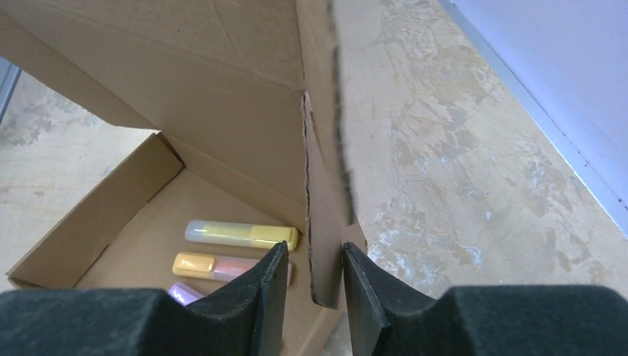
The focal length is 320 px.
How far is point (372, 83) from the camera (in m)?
0.436
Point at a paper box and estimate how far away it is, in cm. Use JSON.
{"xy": [204, 70], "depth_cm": 13.3}
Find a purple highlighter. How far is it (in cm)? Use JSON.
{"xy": [184, 289], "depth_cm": 29.9}
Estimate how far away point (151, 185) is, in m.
0.366
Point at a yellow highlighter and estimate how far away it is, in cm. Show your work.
Location: (232, 233)
Edges: (186, 230), (297, 239)
Span in the image = sqrt((297 - 186)^2 + (239 - 230)^2) = 111 px
True span: about 11.8 cm
Depth = focal length * true span / span in the image = 320 * 11.8 / 111 = 34.0 cm
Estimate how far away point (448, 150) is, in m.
0.369
